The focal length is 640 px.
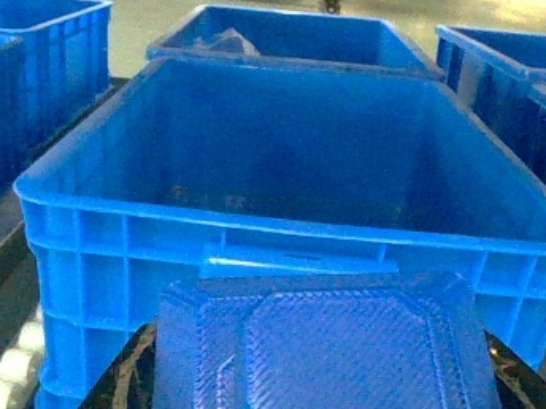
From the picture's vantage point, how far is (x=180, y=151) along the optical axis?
76.2 centimetres

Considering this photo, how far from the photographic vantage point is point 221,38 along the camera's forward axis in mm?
983

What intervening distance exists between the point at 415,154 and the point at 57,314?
19.20 inches

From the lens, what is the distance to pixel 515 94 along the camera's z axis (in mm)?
800

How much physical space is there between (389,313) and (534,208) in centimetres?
37.3

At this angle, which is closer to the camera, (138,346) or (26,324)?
(138,346)

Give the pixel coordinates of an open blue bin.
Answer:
[294, 213]

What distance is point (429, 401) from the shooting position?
0.071m

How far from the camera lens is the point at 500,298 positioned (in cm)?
35.5

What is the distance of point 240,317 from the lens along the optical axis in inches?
3.02

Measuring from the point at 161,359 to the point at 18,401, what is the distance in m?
0.419

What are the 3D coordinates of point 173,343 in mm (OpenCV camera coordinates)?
(-12, 17, 77)

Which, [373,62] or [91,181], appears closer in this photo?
[91,181]

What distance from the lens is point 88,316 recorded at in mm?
366

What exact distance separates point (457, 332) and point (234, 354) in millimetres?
28

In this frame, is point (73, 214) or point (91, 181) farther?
point (91, 181)

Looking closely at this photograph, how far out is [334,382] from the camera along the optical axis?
0.070 meters

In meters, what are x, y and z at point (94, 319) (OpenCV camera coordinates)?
(-0.103, 0.066, 0.365)
